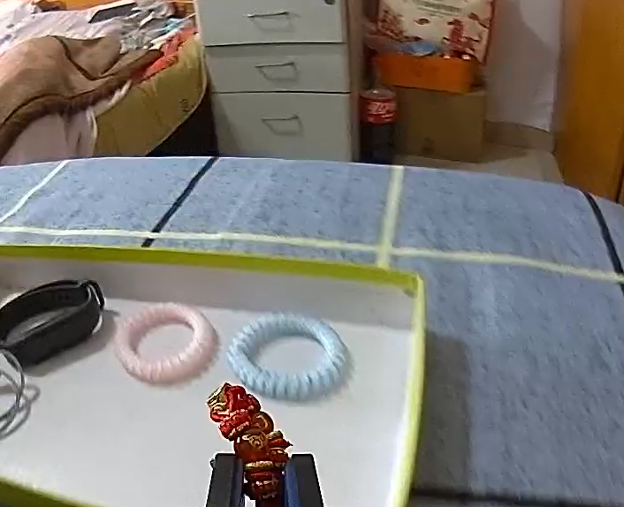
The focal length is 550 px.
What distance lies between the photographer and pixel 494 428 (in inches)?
8.63

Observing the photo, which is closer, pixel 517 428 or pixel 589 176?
pixel 517 428

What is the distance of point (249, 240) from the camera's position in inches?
13.74

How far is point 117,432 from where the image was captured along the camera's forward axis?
0.221 metres

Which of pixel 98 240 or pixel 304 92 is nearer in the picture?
pixel 98 240

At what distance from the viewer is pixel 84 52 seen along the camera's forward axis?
127.3 centimetres

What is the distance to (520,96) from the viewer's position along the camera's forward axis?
1688mm

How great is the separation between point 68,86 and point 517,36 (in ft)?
4.380

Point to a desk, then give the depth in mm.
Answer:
(528,309), 285 mm

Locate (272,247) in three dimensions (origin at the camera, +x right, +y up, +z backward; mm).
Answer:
(-25, 4, -342)

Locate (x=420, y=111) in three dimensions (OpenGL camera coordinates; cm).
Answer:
(32.8, 43.1, -158.4)

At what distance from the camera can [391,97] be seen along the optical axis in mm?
1526

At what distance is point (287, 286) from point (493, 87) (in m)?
1.650

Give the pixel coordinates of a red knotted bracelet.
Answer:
(254,442)

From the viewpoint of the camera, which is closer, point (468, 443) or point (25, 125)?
point (468, 443)

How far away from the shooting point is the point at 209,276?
287 millimetres

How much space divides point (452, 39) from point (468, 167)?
0.395 metres

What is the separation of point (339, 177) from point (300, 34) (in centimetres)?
100.5

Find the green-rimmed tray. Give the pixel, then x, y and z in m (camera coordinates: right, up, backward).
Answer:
(404, 450), at (0.035, -0.070, -0.186)

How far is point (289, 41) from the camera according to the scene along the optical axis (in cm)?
131.0
